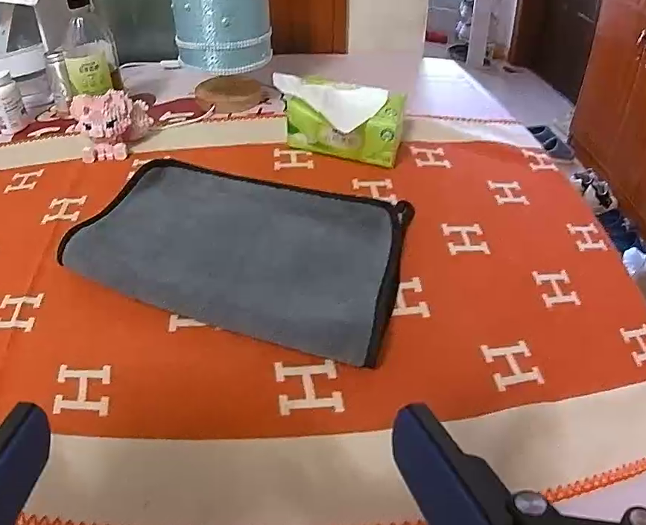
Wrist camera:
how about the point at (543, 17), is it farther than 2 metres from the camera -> Yes
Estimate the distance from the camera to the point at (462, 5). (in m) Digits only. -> 2.799
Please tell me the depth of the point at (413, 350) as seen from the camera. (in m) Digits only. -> 0.361
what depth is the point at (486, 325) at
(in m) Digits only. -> 0.384
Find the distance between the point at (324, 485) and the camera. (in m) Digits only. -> 0.279
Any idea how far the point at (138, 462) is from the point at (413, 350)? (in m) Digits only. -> 0.227
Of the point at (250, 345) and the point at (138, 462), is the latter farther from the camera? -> No
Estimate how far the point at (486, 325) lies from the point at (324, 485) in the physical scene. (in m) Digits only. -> 0.199
